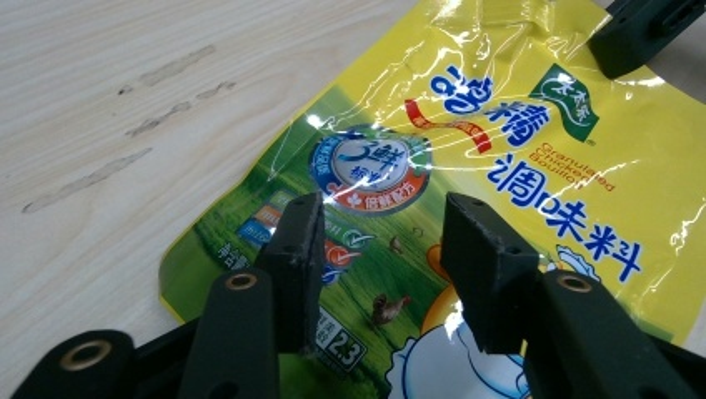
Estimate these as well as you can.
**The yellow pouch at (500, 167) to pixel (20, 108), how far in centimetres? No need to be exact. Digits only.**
20

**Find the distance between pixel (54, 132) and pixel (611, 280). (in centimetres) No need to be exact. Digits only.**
22

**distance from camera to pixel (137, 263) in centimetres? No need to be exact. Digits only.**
13

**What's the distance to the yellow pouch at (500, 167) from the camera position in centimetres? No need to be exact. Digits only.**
15

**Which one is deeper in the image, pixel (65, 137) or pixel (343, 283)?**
pixel (65, 137)

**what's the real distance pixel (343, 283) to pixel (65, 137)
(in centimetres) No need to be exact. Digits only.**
14

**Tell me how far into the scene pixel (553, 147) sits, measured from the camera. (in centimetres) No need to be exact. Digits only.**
16

